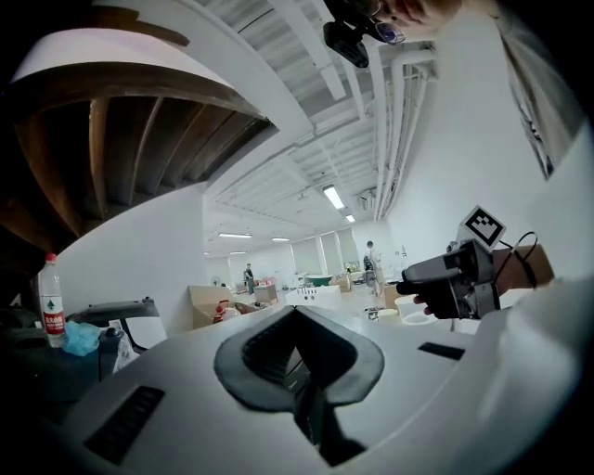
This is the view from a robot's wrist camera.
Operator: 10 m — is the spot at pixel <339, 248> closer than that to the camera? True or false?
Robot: true
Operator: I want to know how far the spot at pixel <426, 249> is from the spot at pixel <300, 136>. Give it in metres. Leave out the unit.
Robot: 2.68
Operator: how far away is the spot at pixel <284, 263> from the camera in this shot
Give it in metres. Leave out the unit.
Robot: 5.73
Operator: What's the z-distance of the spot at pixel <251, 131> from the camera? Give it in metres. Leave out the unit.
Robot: 1.17
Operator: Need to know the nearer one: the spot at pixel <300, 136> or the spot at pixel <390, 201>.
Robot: spot at pixel <300, 136>
